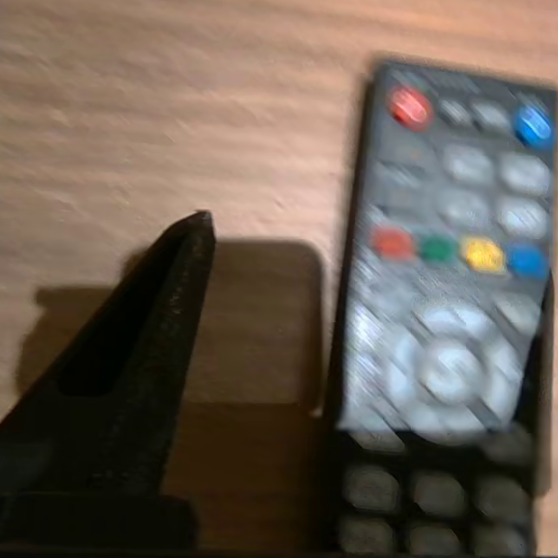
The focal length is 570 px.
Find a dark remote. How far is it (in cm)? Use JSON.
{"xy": [437, 407], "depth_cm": 11.5}
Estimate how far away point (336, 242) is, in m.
0.14
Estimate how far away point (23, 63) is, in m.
0.14
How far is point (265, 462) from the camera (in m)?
0.13
